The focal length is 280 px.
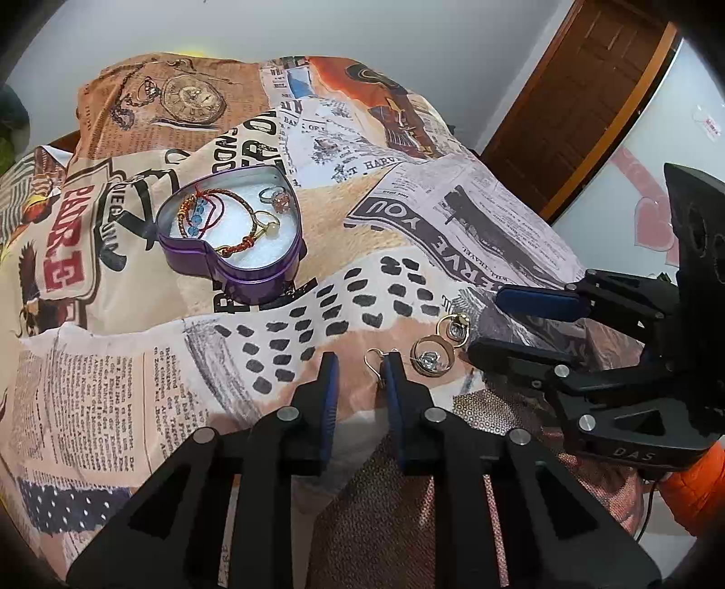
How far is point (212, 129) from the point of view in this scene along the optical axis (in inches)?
13.29

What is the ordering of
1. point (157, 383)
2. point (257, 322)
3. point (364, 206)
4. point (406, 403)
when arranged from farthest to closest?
point (364, 206)
point (257, 322)
point (157, 383)
point (406, 403)

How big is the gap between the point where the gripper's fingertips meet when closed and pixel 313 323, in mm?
32

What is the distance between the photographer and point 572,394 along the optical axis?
81mm

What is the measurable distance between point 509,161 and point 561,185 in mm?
461

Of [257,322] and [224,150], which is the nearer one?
[257,322]

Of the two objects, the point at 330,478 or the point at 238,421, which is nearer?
the point at 330,478

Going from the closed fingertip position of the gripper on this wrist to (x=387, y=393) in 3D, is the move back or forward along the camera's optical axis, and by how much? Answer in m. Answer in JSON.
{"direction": "back", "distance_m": 0.031}

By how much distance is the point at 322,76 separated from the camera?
1.636 ft

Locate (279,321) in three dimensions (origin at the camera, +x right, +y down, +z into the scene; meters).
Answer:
(-0.049, 0.017, 0.158)

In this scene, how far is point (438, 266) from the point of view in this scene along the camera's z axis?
169 mm

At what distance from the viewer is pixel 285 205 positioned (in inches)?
6.99

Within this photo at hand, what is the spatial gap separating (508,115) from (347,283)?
218.9 cm

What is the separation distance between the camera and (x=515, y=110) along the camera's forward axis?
1.469 metres

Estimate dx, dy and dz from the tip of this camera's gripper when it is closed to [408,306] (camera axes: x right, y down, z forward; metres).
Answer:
(0.023, -0.027, 0.011)

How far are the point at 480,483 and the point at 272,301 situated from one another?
14.9 cm

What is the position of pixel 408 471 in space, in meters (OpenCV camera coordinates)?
(0.013, 0.049, 0.064)

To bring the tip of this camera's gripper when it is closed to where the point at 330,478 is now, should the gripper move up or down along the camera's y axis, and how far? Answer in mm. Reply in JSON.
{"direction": "down", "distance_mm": 34}

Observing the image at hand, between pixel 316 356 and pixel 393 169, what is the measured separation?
0.184 m

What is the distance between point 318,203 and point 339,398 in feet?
0.538

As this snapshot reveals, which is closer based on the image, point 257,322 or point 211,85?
point 257,322

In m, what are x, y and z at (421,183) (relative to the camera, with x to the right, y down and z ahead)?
(0.050, -0.094, 0.224)

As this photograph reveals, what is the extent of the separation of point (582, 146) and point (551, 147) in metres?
0.234

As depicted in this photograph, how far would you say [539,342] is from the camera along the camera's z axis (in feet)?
0.483

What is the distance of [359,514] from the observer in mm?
76

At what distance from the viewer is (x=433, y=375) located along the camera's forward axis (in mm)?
120

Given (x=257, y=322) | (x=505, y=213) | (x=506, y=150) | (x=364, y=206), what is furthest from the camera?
(x=506, y=150)
